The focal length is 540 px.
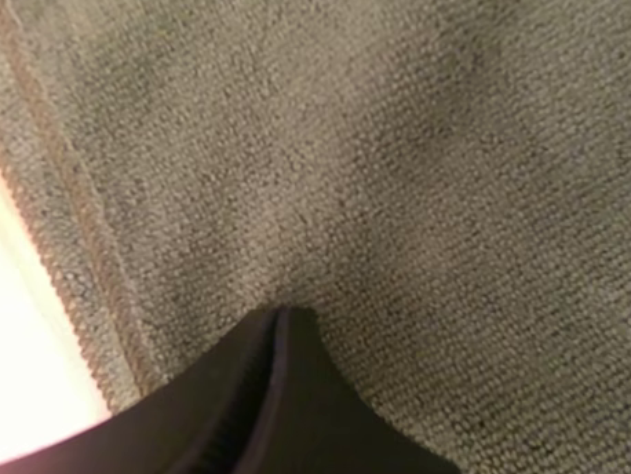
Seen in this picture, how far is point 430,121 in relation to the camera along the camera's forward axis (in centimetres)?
15.9

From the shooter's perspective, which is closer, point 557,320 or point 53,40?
point 557,320

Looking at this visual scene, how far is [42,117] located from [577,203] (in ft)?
0.574

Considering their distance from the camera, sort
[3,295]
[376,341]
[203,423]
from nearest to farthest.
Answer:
[203,423], [3,295], [376,341]

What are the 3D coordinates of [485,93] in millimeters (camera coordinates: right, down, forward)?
(51, -43, 157)

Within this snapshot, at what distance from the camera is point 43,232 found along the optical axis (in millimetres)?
181

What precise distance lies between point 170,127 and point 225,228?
0.038 metres

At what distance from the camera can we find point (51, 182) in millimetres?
182

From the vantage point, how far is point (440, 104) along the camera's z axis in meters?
0.158

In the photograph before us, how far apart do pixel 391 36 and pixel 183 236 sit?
91 mm

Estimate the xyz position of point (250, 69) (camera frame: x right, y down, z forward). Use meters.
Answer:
(-0.021, -0.054, 0.171)

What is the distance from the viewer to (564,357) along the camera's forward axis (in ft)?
0.498

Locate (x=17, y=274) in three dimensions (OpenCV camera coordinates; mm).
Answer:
(-76, 9, 139)

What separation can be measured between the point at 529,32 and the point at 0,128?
0.175 m

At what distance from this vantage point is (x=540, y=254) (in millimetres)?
153

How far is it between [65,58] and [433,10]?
124mm

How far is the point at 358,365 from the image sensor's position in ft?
0.542

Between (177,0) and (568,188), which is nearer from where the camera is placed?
(568,188)

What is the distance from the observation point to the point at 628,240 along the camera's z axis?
0.149m

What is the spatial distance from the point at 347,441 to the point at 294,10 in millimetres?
133

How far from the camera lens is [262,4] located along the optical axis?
0.557 ft

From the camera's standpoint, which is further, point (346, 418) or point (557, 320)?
point (557, 320)

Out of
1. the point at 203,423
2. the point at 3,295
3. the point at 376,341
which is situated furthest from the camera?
the point at 376,341
